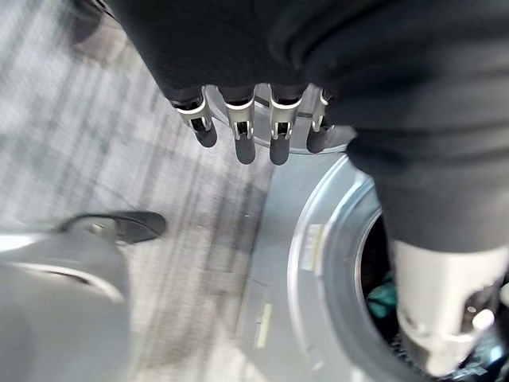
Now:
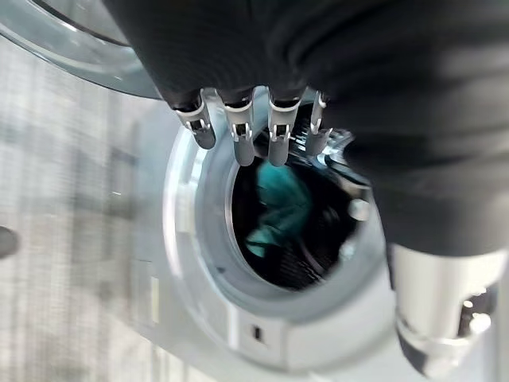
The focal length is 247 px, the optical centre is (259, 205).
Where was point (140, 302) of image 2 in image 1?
[246, 321]
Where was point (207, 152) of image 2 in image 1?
[344, 199]
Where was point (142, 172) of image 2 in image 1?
[273, 202]
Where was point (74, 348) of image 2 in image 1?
[187, 342]
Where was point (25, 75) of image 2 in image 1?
hidden
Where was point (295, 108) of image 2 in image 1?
on the gripper
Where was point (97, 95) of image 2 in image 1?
hidden
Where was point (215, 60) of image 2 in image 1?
on the gripper
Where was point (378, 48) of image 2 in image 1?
on the gripper
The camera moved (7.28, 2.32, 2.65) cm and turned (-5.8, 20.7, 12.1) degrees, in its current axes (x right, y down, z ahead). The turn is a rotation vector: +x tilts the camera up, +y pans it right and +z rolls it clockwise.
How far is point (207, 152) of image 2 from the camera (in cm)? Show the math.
In image 1: (344, 199)
Lens distortion: small
Without the rotation = (344, 199) rotated by (5.8, -20.7, -12.1) degrees = (247, 167)
Parallax in x = 247 − 207 = 40 px
Pixels from centre = 247 − 259 = -12 px
Depth = (focal length × move right − pixels from centre × move ahead) / parallax = (247 × 7.28 − (-12) × 2.65) / 40 = (1798.16 − (-31.8)) / 40 = 1829.96 / 40 = 45.7 cm
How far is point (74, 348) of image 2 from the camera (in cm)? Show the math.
In image 1: (187, 342)
Lens distortion: small
Without the rotation = (187, 342) rotated by (5.8, -20.7, -12.1) degrees = (116, 353)
Parallax in x = 116 − 74 = 42 px
Pixels from centre = 116 − 259 = -143 px
Depth = (focal length × move right − pixels from centre × move ahead) / parallax = (247 × 7.28 − (-143) × 2.65) / 42 = (1798.16 − (-378.95)) / 42 = 2177.11 / 42 = 51.8 cm
